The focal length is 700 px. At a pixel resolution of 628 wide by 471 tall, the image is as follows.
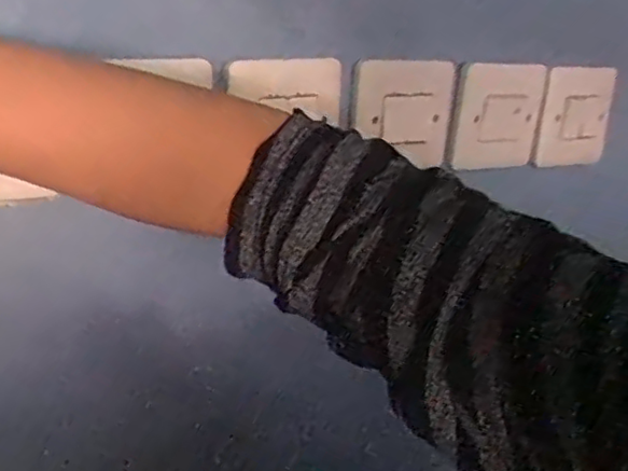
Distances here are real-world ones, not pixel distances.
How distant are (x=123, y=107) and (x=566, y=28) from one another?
1.260 feet

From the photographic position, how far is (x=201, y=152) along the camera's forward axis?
0.306m

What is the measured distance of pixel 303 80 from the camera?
1.470ft

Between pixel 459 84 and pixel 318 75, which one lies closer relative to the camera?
pixel 318 75

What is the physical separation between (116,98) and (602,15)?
1.304 feet

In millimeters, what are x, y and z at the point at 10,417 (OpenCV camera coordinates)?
(-189, 113, 428)

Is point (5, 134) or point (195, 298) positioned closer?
point (5, 134)

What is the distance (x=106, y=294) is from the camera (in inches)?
16.67

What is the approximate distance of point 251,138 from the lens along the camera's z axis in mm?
317

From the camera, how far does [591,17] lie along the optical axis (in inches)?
21.04

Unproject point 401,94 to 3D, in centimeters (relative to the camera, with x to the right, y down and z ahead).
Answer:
(6.0, -9.8, 48.7)

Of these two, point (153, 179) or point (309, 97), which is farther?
point (309, 97)

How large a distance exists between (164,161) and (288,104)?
0.158 meters

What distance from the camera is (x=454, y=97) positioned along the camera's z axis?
509 mm

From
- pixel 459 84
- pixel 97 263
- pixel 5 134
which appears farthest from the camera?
pixel 459 84

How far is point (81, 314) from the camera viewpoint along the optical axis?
1.396 feet

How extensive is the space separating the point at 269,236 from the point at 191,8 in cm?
22.4

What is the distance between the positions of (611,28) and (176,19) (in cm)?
33.5

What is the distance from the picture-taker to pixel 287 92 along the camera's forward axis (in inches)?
17.54

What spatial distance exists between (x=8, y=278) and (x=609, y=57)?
1.648 ft

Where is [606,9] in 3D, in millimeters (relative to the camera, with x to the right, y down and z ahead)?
(216, -167, 524)

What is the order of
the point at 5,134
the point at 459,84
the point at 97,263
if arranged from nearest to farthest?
1. the point at 5,134
2. the point at 97,263
3. the point at 459,84

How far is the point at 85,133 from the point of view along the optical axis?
0.299 m
